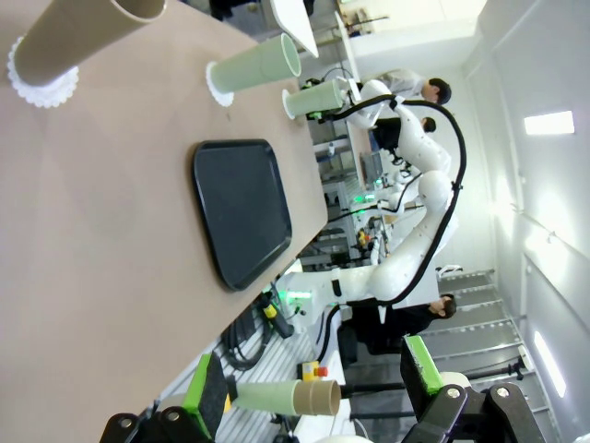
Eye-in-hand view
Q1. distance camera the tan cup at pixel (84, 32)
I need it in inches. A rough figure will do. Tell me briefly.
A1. The z-distance from the camera to the tan cup at pixel (84, 32) is 8 in.

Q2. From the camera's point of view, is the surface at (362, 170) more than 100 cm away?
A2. yep

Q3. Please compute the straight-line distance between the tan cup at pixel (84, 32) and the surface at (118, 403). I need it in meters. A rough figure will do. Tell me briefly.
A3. Between the tan cup at pixel (84, 32) and the surface at (118, 403), the distance is 0.37 m.

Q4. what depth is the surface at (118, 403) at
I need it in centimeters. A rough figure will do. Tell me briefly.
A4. The distance between the lens and the surface at (118, 403) is 30 cm.

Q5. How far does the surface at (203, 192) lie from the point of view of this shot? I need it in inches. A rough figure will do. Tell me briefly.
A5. The distance from the camera to the surface at (203, 192) is 21 in.

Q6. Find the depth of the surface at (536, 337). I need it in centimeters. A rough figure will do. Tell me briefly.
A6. The distance from the camera to the surface at (536, 337) is 301 cm.

